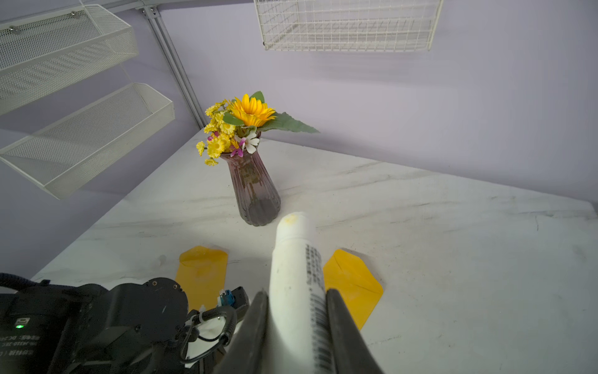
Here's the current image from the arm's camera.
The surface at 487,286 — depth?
about 0.365 m
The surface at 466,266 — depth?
about 0.390 m
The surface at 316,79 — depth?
about 0.554 m
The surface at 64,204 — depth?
about 0.555 m
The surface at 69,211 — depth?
about 0.567 m
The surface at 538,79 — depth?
about 0.376 m
